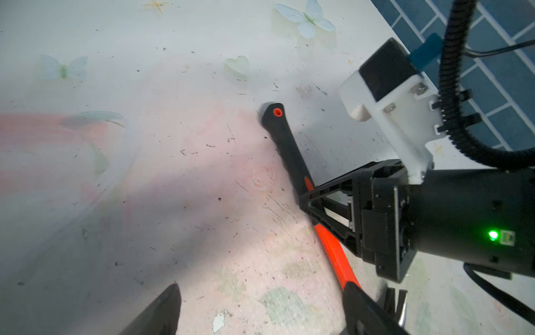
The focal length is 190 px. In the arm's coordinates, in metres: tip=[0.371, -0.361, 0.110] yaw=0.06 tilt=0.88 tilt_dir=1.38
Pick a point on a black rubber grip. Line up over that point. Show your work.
Black rubber grip: at (274, 117)
Going straight down, the gripper lands at: (233, 272)
Gap right in the picture ≈ 0.038 m
Gap up in the picture ≈ 0.160 m
Picture right, in the arm's axes = (cos(yaw), sin(yaw)) = (cos(0.06), sin(0.06)) = (0.998, 0.060)
Picture up, in the arm's axes = (-sin(yaw), cos(yaw)) = (-0.060, 0.998)
Move = gap right × picture right + gap up × picture up = 0.038 × (0.998, 0.060) + 0.160 × (-0.060, 0.998) = (0.028, 0.162) m
Goal = tip + move = (0.371, -0.361) + (0.028, 0.162) = (0.399, -0.199) m
Length of the move = √(0.028² + 0.162²) = 0.164 m
Lined up before moving (within 0.02 m)? 0.164 ≥ 0.02, so no
